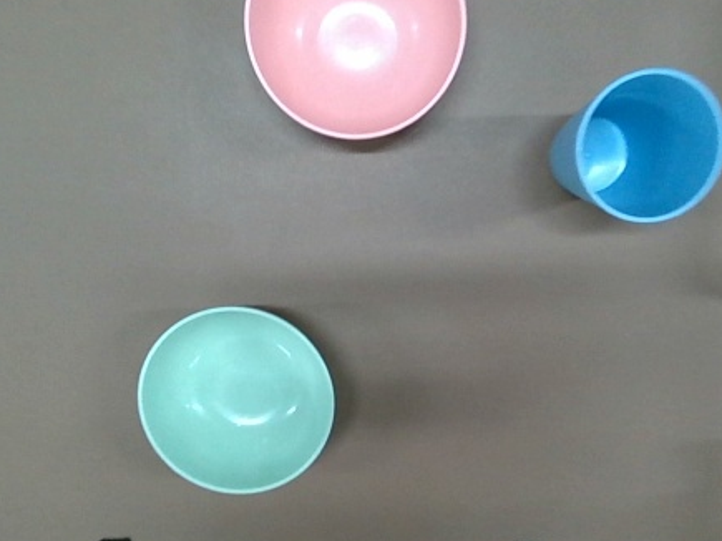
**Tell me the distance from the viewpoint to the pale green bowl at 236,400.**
486 millimeters

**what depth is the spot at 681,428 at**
490 millimeters

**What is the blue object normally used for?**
It is a cup, normally used for holding drinks.

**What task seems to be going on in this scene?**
Possibly sorting or moving tableware

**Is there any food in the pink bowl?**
No, none is visible.

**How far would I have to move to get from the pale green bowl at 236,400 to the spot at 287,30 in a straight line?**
265 millimeters

